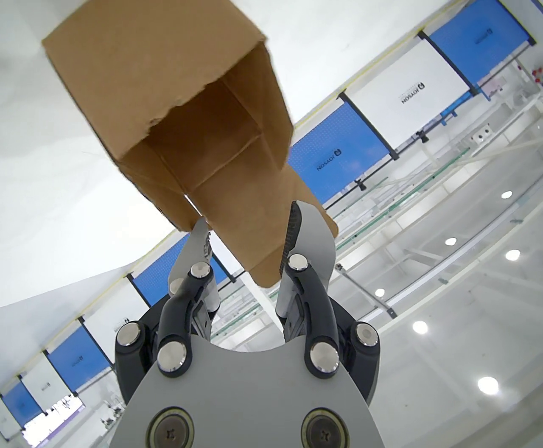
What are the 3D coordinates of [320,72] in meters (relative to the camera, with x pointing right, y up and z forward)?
(0.103, 0.237, 0.315)

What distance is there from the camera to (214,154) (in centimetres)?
15.0

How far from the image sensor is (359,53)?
33.6 cm

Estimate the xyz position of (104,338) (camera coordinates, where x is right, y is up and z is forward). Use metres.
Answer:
(-2.537, -2.005, 3.293)

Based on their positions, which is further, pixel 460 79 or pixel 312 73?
pixel 460 79

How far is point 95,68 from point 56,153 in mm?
104

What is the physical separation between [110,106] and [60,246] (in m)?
0.266

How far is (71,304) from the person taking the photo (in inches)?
110.32

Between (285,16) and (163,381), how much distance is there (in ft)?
0.888

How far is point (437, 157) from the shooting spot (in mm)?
3926

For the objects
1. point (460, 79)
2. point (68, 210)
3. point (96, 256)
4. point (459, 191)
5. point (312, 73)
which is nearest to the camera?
point (68, 210)

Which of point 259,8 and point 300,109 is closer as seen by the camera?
point 259,8

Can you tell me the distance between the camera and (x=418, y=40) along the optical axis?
2.098 metres

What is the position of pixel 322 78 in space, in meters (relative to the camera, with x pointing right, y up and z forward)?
(0.111, 0.242, 0.335)

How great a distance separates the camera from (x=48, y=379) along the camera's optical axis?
3.113m

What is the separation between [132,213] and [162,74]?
0.921 feet

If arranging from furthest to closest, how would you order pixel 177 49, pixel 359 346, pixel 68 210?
pixel 68 210
pixel 177 49
pixel 359 346

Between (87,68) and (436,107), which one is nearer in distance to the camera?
(87,68)

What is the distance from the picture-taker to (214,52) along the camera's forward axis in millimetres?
87

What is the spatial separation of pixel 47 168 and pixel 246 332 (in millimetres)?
5104

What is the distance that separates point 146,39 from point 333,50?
298mm

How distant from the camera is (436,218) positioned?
3824 mm

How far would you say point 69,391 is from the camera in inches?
123.33
